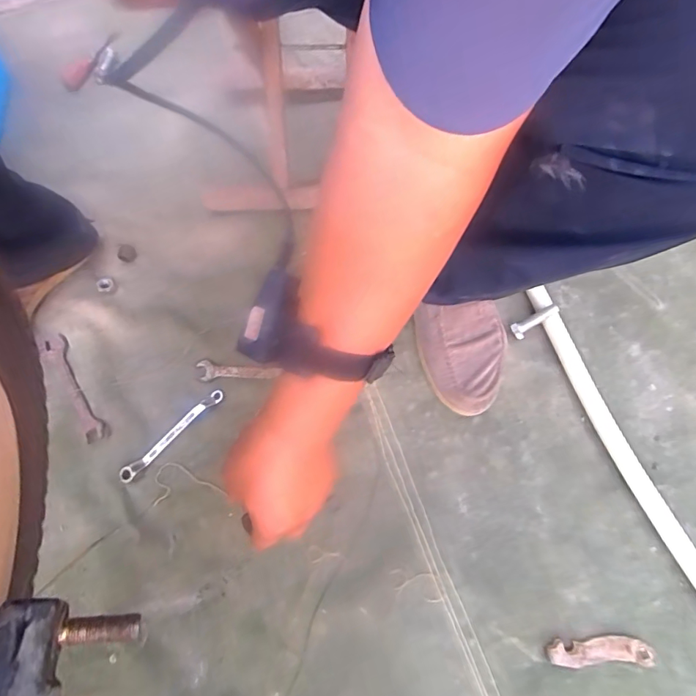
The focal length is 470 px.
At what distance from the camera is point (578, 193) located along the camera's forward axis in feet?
0.904

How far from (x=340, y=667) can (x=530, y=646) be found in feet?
0.599

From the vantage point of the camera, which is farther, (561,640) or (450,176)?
(561,640)

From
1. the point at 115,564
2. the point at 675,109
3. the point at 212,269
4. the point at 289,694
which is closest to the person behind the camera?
the point at 675,109

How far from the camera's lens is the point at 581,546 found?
0.482 meters

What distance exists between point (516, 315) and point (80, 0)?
92.2 cm

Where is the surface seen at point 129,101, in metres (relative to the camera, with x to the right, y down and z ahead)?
(-0.389, -0.438, 0.837)

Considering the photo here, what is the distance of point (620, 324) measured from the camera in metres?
0.582

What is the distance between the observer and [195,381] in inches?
22.17

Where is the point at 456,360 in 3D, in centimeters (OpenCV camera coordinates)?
(12.1, 1.4, 52.7)

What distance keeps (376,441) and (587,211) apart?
327mm

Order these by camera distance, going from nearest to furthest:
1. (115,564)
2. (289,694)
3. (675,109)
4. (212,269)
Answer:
1. (675,109)
2. (289,694)
3. (115,564)
4. (212,269)

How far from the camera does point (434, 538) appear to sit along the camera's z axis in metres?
0.488

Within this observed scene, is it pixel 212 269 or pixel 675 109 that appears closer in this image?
pixel 675 109

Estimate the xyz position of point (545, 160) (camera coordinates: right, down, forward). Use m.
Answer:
(0.114, -0.108, 0.271)

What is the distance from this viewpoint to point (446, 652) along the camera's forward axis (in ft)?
1.461

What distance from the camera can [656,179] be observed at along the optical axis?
22.6 centimetres

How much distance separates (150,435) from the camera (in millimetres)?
540

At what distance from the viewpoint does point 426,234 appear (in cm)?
25.2

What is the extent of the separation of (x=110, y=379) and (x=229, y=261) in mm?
207

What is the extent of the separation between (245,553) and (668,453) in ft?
1.532

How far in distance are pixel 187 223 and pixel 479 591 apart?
0.570m
